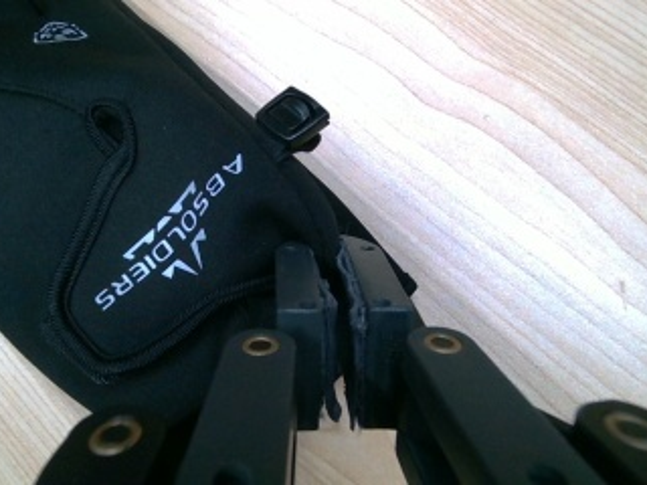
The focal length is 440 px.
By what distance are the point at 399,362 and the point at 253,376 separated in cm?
2.7

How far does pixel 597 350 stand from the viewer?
15.5 centimetres

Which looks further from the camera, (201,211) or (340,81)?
(340,81)

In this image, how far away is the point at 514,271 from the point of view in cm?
16.0

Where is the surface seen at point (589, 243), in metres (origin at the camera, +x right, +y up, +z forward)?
(0.093, 0.000, 0.162)

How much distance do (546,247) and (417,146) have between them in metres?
0.058

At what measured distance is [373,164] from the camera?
0.550 ft

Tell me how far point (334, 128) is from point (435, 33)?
0.057 meters

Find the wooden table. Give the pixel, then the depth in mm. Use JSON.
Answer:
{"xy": [516, 130], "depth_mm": 170}

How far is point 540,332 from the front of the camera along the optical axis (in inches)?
6.13

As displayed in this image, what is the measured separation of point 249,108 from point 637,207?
0.147 metres

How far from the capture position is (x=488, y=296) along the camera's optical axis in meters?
0.158

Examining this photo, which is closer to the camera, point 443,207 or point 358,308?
point 358,308

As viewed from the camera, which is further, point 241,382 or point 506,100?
point 506,100

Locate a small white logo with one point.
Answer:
(57, 33)

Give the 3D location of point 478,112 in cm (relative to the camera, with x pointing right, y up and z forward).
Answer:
(5.8, 5.0, 17.2)

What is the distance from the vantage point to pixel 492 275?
159 millimetres

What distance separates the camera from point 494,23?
7.07 inches

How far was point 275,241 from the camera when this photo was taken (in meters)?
0.101

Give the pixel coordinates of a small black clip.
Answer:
[294, 116]

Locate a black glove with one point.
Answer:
[43,160]
